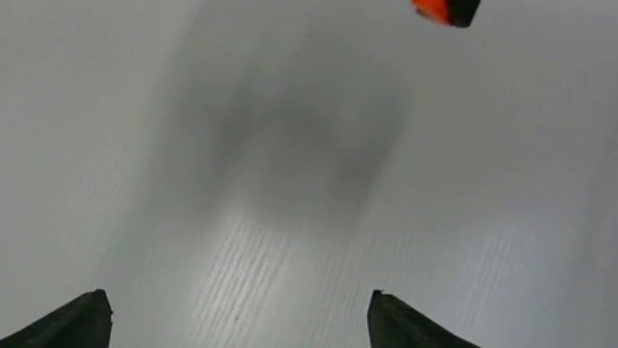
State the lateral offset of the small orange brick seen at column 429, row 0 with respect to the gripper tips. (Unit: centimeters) right 7.8
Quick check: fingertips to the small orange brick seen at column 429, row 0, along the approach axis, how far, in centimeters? 14.0
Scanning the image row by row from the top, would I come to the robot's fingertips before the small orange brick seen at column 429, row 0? no
